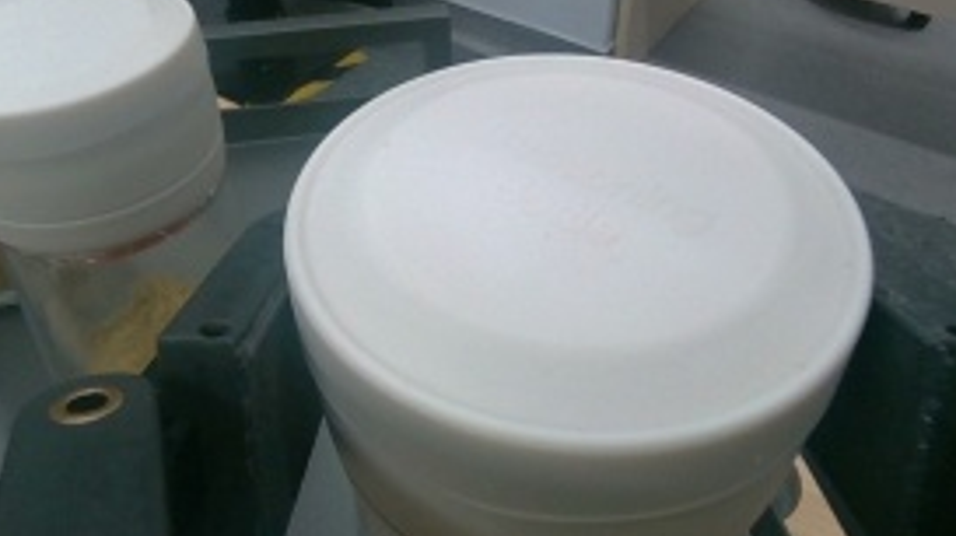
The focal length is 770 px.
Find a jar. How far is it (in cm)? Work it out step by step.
Pixel: (579, 246)
Edges: (302, 339), (856, 339)
Size in pixels = 856 - 302 = 554 px
Real size ≈ 4.9 cm
Depth = focal length * real size / size in pixels = 770 * 4.9 / 554 = 6.8 cm
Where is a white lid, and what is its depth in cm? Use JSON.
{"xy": [54, 82], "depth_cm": 13.7}
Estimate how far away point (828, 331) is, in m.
0.067
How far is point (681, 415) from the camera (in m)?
0.060
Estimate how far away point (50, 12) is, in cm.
15.6
